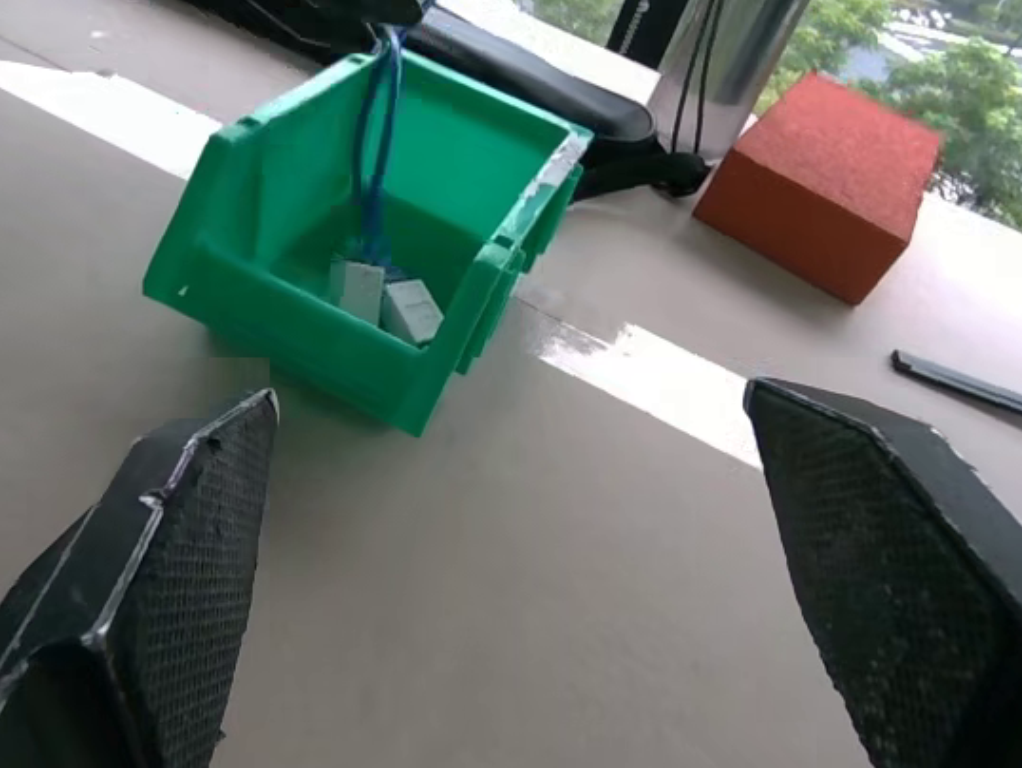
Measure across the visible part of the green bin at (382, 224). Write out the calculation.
True size ~ 12.7 cm
Edges: (209, 139), (511, 288)
Size in the image = sqrt((511 - 209)**2 + (288 - 139)**2) = 337 px
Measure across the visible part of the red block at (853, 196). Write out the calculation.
True size ~ 12.0 cm
Edges: (745, 135), (912, 230)
Size in the image = sqrt((912 - 745)**2 + (230 - 135)**2) = 192 px
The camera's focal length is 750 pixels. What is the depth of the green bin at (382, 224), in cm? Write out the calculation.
Depth = focal length * true size / size in the image = 750 * 12.7 / 337 = 28.3 cm
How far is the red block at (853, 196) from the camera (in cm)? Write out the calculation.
Depth = focal length * true size / size in the image = 750 * 12.0 / 192 = 46.9 cm
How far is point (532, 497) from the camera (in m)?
0.289
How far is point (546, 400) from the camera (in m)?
0.334
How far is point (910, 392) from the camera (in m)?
0.417
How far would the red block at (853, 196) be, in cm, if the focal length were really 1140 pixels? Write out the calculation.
Depth = focal length * true size / size in the image = 1140 * 12.0 / 192 = 71.2 cm
